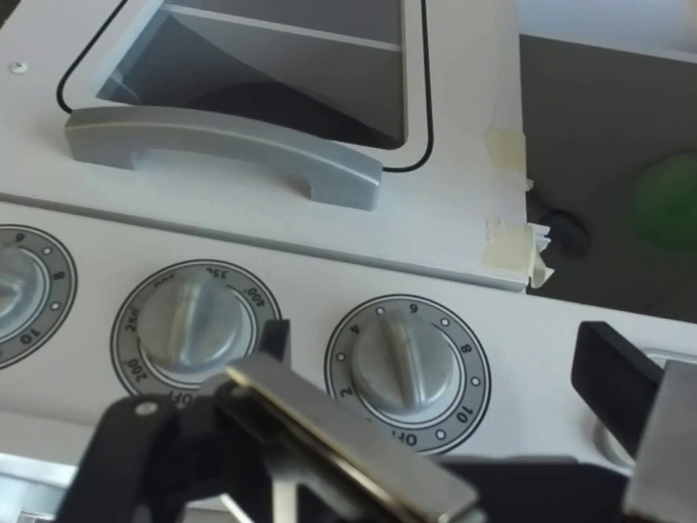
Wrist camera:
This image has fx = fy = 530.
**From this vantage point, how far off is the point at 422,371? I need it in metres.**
0.177 metres

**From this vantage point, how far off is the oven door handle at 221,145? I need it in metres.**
0.198 metres

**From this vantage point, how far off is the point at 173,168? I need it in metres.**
0.218 metres

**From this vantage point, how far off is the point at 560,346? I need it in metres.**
0.198 metres

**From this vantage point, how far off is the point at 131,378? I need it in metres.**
0.174 metres

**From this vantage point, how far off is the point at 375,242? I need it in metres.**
0.211 metres

